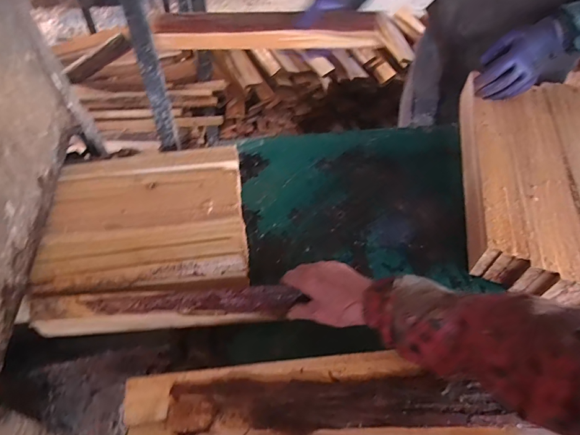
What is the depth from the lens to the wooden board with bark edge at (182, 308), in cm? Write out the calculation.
Edges: (36, 318), (302, 299)
True size across the line of sight ≈ 34.4 cm
Size in pixels = √((302 - 36)² + (318 - 299)²) = 267 px
Focal length ≈ 380 px
Depth = focal length · true size / size in pixels = 380 · 34.4 / 267 = 49.0 cm
